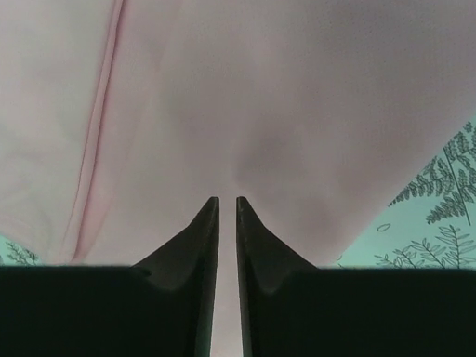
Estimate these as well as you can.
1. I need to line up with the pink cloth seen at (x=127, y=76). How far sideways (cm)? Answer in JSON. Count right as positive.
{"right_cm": -4.3}
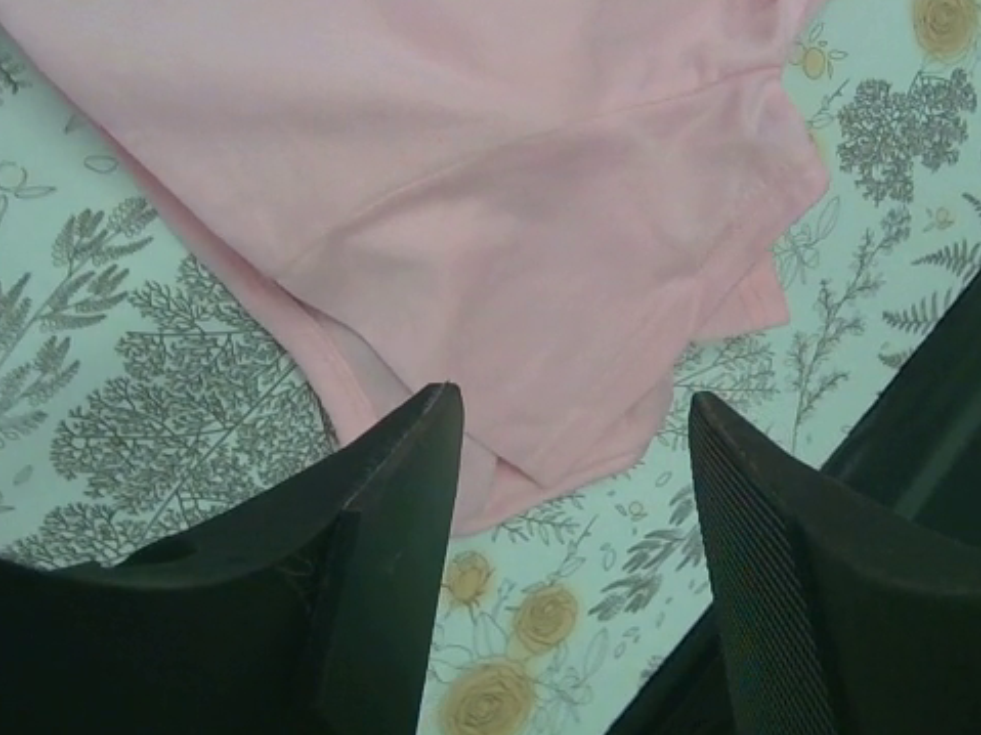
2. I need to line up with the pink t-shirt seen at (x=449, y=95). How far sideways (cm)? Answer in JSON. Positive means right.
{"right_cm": -3.7}
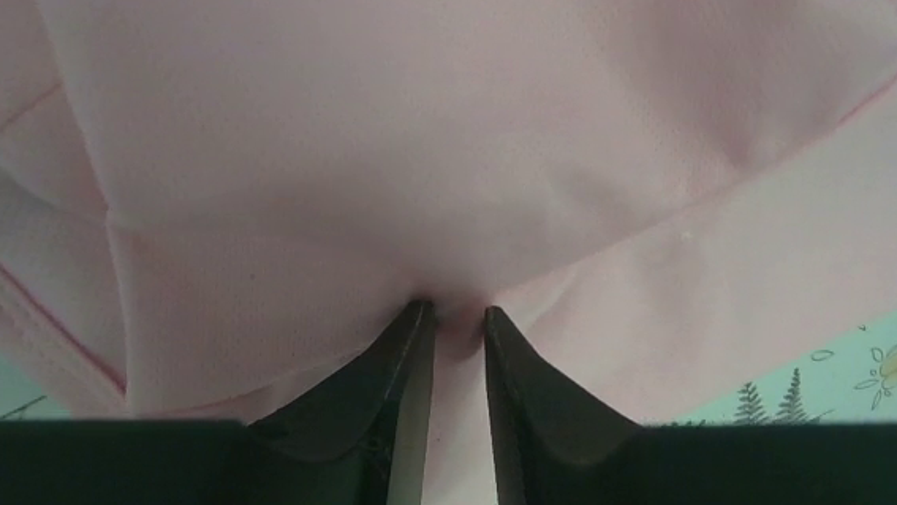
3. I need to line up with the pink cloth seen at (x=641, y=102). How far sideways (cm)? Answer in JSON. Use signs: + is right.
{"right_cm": 4.3}
